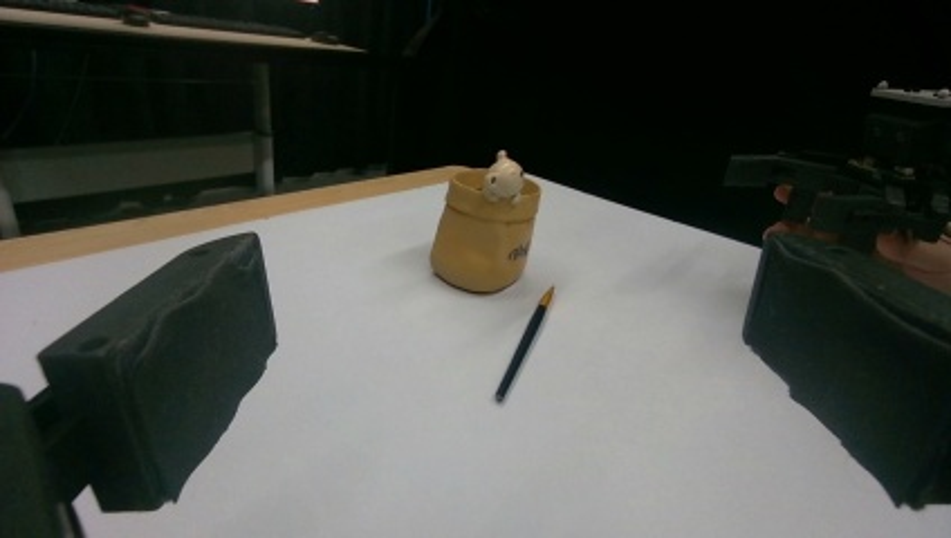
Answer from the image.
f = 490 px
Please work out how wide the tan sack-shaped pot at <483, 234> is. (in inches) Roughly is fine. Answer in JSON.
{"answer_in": 3}
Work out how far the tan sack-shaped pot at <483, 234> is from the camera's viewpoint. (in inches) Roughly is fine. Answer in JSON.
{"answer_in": 14}
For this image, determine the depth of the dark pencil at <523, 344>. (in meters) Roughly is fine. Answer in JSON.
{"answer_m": 0.32}
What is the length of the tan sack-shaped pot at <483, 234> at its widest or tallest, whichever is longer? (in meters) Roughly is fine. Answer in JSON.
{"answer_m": 0.11}
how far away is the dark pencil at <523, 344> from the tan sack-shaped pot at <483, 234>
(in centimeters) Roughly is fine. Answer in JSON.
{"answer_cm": 9}
